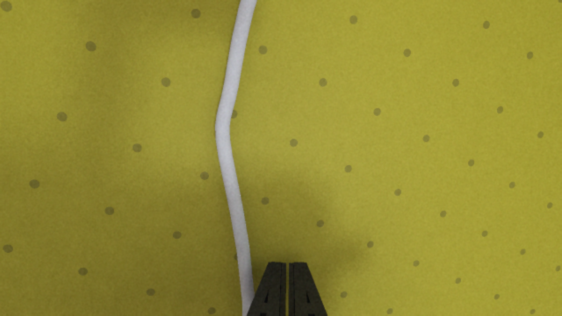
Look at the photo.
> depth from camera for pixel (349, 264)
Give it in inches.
4.4 inches.
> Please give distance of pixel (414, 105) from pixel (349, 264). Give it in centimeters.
~5.9 centimeters
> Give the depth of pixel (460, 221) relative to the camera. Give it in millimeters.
Close to 118 millimeters.
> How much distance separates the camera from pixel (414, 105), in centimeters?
Around 10.6 centimeters.
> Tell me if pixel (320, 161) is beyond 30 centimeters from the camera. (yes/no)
no
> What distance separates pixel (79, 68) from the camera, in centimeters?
8.6 centimeters.
